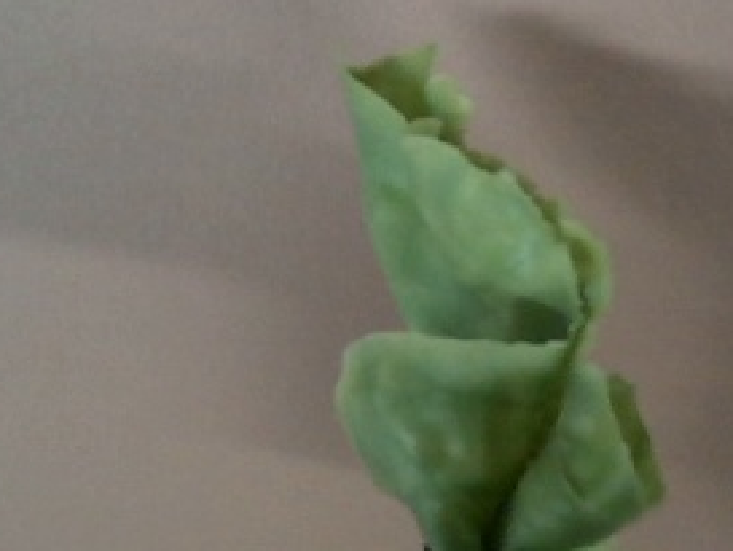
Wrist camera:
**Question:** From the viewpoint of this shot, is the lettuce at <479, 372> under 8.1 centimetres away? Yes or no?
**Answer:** No

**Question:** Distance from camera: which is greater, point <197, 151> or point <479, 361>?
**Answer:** point <197, 151>

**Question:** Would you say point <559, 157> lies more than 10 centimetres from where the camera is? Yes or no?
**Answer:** Yes

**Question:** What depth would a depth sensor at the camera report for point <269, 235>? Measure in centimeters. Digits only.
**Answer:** 25

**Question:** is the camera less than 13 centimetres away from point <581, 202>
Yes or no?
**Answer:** No

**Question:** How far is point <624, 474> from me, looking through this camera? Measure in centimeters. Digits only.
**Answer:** 13

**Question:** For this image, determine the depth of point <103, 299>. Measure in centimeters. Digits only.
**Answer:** 27

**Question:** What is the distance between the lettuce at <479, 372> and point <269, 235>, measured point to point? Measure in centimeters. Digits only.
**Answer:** 12

